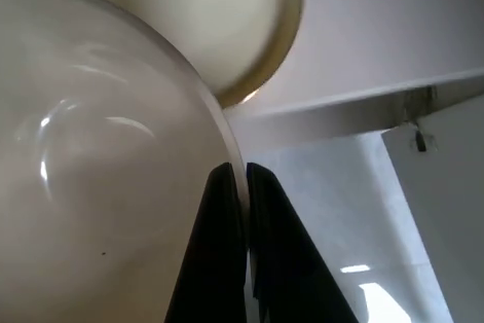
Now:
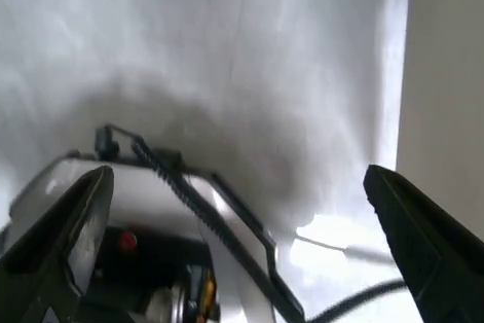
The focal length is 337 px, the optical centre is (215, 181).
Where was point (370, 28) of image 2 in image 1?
[374, 194]
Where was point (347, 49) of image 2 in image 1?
[360, 220]
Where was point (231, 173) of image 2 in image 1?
out of view
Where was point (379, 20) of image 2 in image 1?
[380, 184]
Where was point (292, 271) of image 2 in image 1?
out of view
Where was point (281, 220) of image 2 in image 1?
out of view
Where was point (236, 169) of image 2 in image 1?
out of view
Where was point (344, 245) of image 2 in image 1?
out of view
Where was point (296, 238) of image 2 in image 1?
out of view
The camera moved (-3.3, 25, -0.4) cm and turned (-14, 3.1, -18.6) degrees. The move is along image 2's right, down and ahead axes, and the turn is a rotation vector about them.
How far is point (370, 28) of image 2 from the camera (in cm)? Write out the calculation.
Match in image 1: (374, 194)
Lens distortion: small
Corrected for the turn = (374, 194) rotated by (14, -3.1, 18.6) degrees = (354, 160)
Disparity in y = 160 − 28 = 132 px
Pixels from centre = 160 − 181 = -21 px
Depth = (focal length × move down − pixels from centre × move ahead) / disparity = (337 × 25 − (-21) × (-0.4)) / 132 = (8425 − 8.4) / 132 = 8416.6 / 132 = 63.8 cm
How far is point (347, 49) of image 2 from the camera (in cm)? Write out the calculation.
Match in image 1: (360, 220)
Lens distortion: small
Corrected for the turn = (360, 220) rotated by (14, -3.1, 18.6) degrees = (331, 179)
Disparity in y = 179 − 49 = 130 px
Pixels from centre = 179 − 181 = -2 px
Depth = (focal length × move down − pixels from centre × move ahead) / disparity = (337 × 25 − (-2) × (-0.4)) / 130 = (8425 − 0.8) / 130 = 8424.2 / 130 = 64.8 cm
